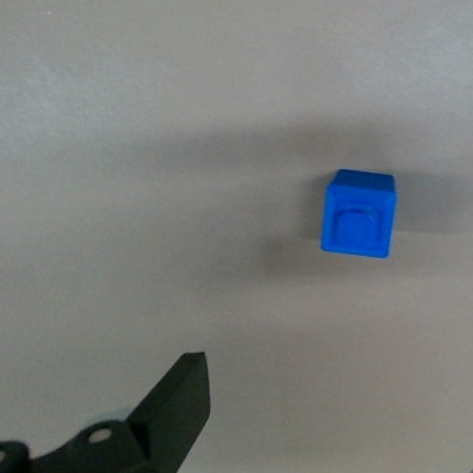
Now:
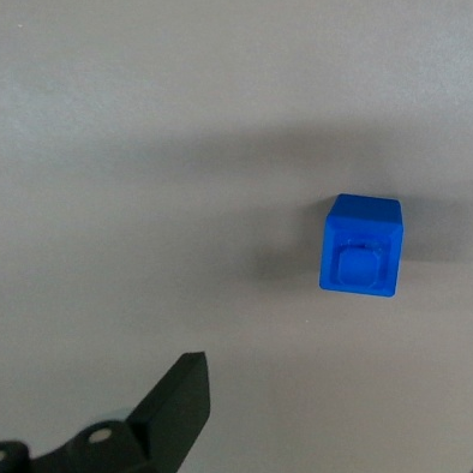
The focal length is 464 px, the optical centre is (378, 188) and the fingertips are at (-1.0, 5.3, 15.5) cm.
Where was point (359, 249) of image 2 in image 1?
[357, 213]
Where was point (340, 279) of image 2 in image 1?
[339, 240]
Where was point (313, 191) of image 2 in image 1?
[315, 167]
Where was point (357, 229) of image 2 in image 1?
[354, 196]
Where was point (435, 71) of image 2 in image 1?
[427, 57]
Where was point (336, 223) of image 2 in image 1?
[336, 191]
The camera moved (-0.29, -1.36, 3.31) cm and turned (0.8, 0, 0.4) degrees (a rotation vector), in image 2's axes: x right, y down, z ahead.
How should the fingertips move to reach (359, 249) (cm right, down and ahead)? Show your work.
Match in image 1: (357, 213)
Lens distortion: small
Corrected for the turn = (357, 213) rotated by (-0.8, 0, -0.4) degrees = (357, 220)
Parallax in y = 220 - 249 = -29 px
Pixels from centre = 220 - 188 = 32 px
Depth = (focal length * move down - pixels from centre * move ahead) / parallax = (464 * (-1.36) - 32 * 3.31) / (-29) = (-631.04 - 105.92) / (-29) = -736.96 / (-29) = 25.4 cm
Right of the camera = (x - centre x) * depth / focal length = (359 - 378) * 25.4 / 464 = -1.0 cm
Down from the camera = (y - centre y) * depth / focal length = (249 - 188) * 25.4 / 464 = 3.3 cm
Offset = (right, down, depth) - fingertips = (-1.0, 3.3, 25.4) - (-1.0, 5.3, 15.5) = (0.0, -2.0, 9.9) cm
Between the fingers? no
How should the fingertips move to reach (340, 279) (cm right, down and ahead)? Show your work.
Match in image 1: (339, 240)
Lens distortion: small
Corrected for the turn = (339, 240) rotated by (-0.8, 0, -0.4) degrees = (339, 247)
Parallax in y = 247 - 279 = -32 px
Pixels from centre = 247 - 188 = 59 px
Depth = (focal length * move down - pixels from centre * move ahead) / parallax = (464 * (-1.36) - 59 * 3.31) / (-32) = (-631.04 - 195.29) / (-32) = -826.33 / (-32) = 25.8 cm
Right of the camera = (x - centre x) * depth / focal length = (340 - 378) * 25.8 / 464 = -2.1 cm
Down from the camera = (y - centre y) * depth / focal length = (279 - 188) * 25.8 / 464 = 5.1 cm
Offset = (right, down, depth) - fingertips = (-2.1, 5.1, 25.8) - (-1.0, 5.3, 15.5) = (-1.1, -0.2, 10.3) cm
Between the fingers? no
